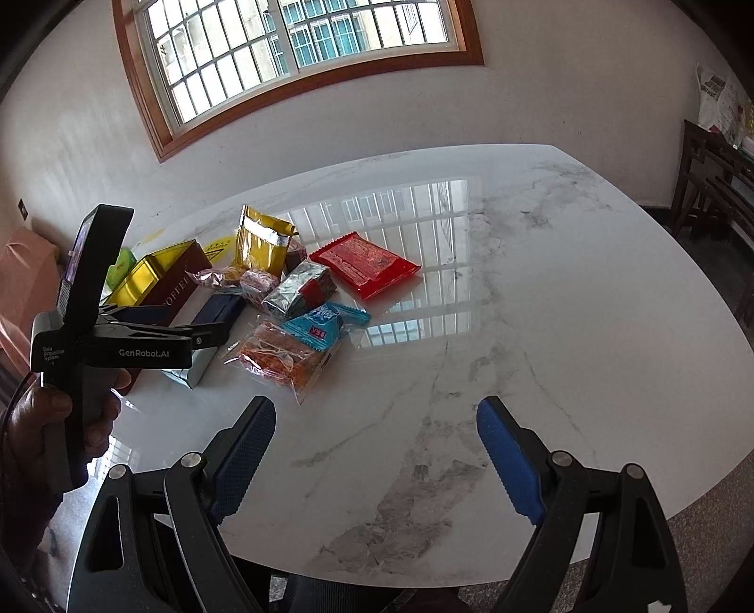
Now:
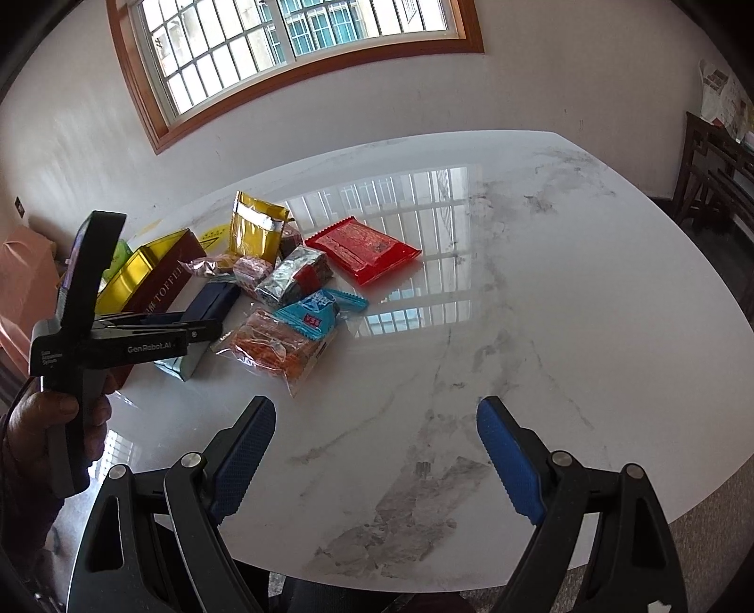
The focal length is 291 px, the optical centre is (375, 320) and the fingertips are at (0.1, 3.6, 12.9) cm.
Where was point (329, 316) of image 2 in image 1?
[333, 329]
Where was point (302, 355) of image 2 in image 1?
[308, 365]
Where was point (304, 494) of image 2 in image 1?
[309, 495]
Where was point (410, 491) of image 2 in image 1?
[408, 492]
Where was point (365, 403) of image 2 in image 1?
[367, 410]
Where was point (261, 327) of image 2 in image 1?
[268, 339]
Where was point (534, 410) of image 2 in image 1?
[527, 417]
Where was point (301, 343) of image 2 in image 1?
[307, 353]
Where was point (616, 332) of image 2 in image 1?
[608, 343]
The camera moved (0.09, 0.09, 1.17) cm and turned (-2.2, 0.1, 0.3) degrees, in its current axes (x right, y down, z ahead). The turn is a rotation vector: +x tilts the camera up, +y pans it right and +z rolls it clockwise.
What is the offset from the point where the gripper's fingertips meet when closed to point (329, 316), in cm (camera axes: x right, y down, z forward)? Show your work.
In image 1: (333, 329)
Lens distortion: small
Corrected for the turn = (333, 329) rotated by (2.2, -0.1, -0.3) degrees = (333, 318)
Parallax in x = 333 - 329 = 4 px, too small to triangulate
Depth: about 19.4 cm
Right of the camera = (x - centre x) * depth / focal length = (329 - 375) * 19.4 / 291 = -3.1 cm
Down from the camera = (y - centre y) * depth / focal length = (316 - 320) * 19.4 / 291 = -0.3 cm
From the fingertips = (right, down, depth) - fingertips = (-3.1, -0.3, 19.4) - (0.1, 3.6, 12.9) = (-3.2, -3.9, 6.5) cm
Is that point where the fingertips would close? no
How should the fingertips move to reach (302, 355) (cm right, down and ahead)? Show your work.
In image 1: (308, 365)
Lens distortion: small
Corrected for the turn = (308, 365) rotated by (2.2, -0.1, -0.3) degrees = (308, 354)
Parallax in x = 308 - 302 = 6 px, too small to triangulate
Depth: about 18.0 cm
Right of the camera = (x - centre x) * depth / focal length = (302 - 375) * 18.0 / 291 = -4.5 cm
Down from the camera = (y - centre y) * depth / focal length = (355 - 320) * 18.0 / 291 = 2.2 cm
From the fingertips = (right, down, depth) - fingertips = (-4.5, 2.2, 18.0) - (0.1, 3.6, 12.9) = (-4.6, -1.4, 5.1) cm
Is that point where the fingertips would close? no
